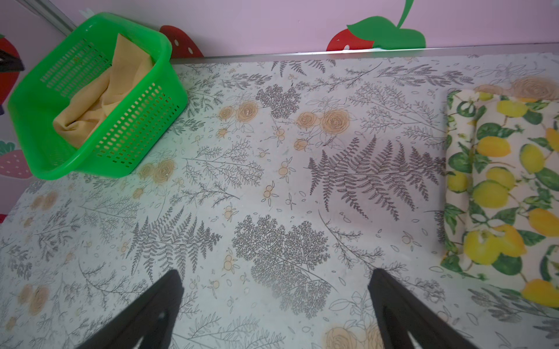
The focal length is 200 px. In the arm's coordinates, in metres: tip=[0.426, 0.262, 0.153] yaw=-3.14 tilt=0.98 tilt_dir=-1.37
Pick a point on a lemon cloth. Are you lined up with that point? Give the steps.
Lemon cloth: pixel (501, 207)
Where the gripper would land if lowered straight down: (312, 283)
Offset right in the image ≈ 0.166 m
Offset up in the image ≈ 0.053 m
Image right, in the arm's axes = (cos(yaw), sin(yaw)) = (cos(-3.14), sin(-3.14)) = (-1.000, -0.002)
Image up, in the arm's axes = (-sin(yaw), cos(yaw)) = (0.002, -1.000)
Move = offset right · image right + offset up · image up = 0.166 · (-1.000, -0.002) + 0.053 · (0.002, -1.000) = (-0.166, -0.053) m
Target = tip + move = (0.426, 0.262) + (-0.166, -0.053) = (0.260, 0.209) m
Distance to move = √((-0.166)² + (-0.053)²) = 0.174 m
Lined up (within 0.02 m)? 0.174 ≥ 0.02, so no
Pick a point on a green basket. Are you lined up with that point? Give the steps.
Green basket: pixel (127, 135)
Where the gripper would land if lowered straight down: (312, 283)
Offset right in the image ≈ -0.268 m
Offset up in the image ≈ 0.190 m
Image right, in the arm's axes = (cos(yaw), sin(yaw)) = (cos(-3.14), sin(-3.14)) = (-1.000, -0.002)
Image up, in the arm's axes = (-sin(yaw), cos(yaw)) = (0.002, -1.000)
Move = offset right · image right + offset up · image up = -0.268 · (-1.000, -0.002) + 0.190 · (0.002, -1.000) = (0.268, -0.189) m
Target = tip + move = (0.426, 0.262) + (0.268, -0.189) = (0.694, 0.073) m
Distance to move = √(0.268² + (-0.189)²) = 0.328 m
Lined up (within 0.02 m)? 0.328 ≥ 0.02, so no
